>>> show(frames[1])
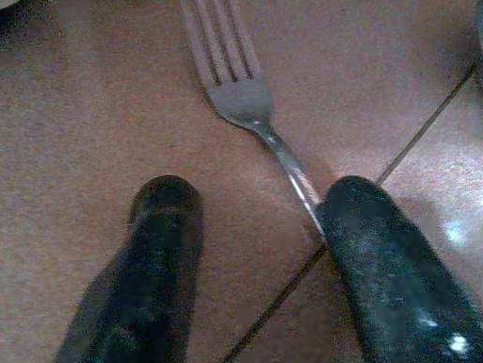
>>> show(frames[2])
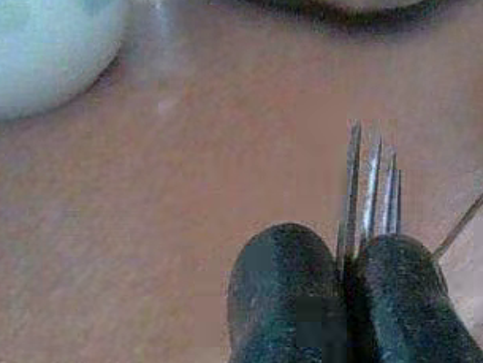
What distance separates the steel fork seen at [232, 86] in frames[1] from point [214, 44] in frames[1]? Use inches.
0.8
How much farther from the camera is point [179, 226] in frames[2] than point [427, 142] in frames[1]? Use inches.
1.0
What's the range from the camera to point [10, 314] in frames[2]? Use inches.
5.3
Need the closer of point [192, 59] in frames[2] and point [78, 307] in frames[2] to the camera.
point [78, 307] in frames[2]
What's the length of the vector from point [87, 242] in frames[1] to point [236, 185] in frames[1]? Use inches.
1.6
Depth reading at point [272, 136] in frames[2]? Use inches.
6.7
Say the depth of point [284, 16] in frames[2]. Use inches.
8.3
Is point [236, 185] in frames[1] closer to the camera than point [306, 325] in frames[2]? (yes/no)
No.
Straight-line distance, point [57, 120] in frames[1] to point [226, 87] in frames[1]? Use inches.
2.1
